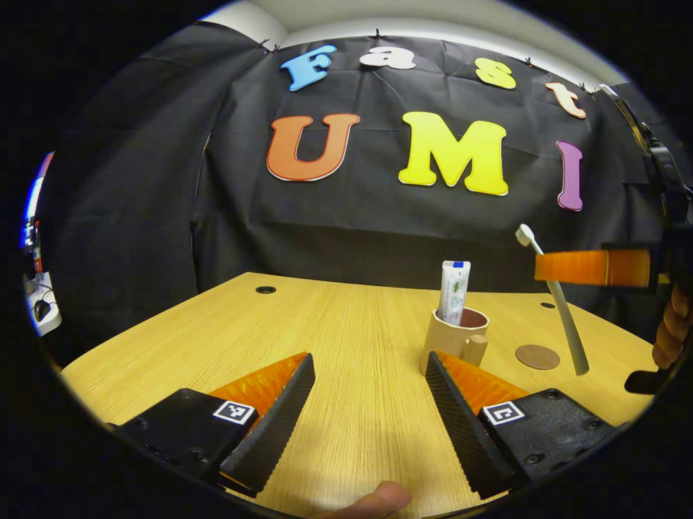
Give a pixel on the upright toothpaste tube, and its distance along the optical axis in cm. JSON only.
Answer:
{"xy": [454, 291], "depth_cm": 24.9}

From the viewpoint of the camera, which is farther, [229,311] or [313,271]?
[313,271]

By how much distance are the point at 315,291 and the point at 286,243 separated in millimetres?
200

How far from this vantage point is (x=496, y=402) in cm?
6.8

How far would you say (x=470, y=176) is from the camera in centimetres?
56.0

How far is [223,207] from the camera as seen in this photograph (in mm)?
661

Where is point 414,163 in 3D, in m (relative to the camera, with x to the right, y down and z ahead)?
(0.186, -0.312, 0.585)

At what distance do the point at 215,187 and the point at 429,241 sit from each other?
2.330ft

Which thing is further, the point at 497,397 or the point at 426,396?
the point at 426,396

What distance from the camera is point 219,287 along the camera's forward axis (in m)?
0.53

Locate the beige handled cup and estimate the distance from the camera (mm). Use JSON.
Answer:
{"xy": [453, 342], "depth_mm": 225}

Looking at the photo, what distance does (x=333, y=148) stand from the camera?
61.2 cm

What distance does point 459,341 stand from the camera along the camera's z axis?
222 millimetres

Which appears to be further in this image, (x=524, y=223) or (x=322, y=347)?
(x=524, y=223)

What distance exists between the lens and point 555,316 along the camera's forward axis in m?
0.40

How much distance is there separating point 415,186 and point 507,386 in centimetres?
61.2

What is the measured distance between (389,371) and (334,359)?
0.253ft

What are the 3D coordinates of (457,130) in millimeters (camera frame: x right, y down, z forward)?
(323, -456, 545)

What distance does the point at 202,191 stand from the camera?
0.64 m
